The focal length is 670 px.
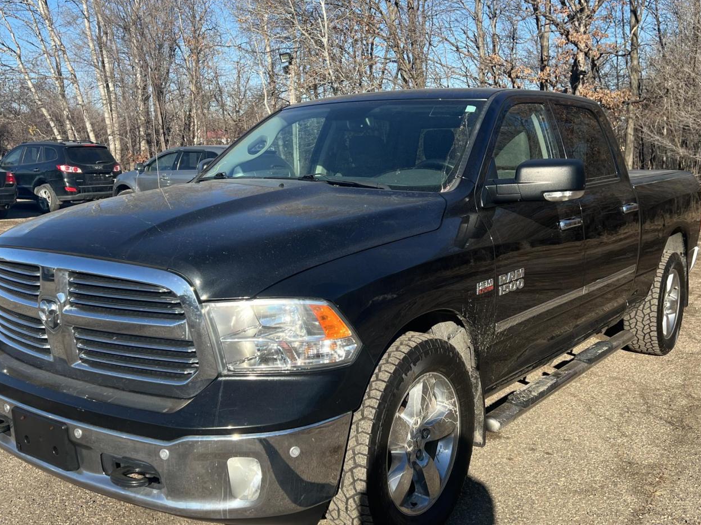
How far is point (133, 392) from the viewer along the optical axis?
7.61ft

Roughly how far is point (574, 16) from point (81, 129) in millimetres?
22540

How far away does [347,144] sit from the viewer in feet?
12.1

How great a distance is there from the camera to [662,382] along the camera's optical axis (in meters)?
4.72

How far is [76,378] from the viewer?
2.45 metres

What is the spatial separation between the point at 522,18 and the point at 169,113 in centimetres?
1302

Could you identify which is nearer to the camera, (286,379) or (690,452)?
(286,379)

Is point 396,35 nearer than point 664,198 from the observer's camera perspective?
No

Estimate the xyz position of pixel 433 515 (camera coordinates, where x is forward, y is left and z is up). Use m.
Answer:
(2.78, -0.34, -1.04)

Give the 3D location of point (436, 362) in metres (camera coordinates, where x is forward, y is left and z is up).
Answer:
(2.69, -0.34, -0.40)

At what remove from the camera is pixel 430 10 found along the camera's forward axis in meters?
18.1

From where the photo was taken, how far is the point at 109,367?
2.39 meters

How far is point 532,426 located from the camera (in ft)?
13.1

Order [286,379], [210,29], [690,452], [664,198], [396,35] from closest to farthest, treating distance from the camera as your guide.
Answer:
1. [286,379]
2. [690,452]
3. [664,198]
4. [396,35]
5. [210,29]

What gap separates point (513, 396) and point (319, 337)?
64.0 inches

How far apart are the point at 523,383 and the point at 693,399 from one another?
106 centimetres

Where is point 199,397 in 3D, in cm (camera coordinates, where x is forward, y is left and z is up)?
(218, 49, -44)

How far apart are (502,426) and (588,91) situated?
13.6 m

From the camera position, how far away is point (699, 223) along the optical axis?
5887 mm

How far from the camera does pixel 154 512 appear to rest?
3.00 m

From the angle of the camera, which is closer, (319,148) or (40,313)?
(40,313)

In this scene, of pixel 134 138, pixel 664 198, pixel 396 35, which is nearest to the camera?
pixel 664 198

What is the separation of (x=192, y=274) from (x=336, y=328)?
51cm
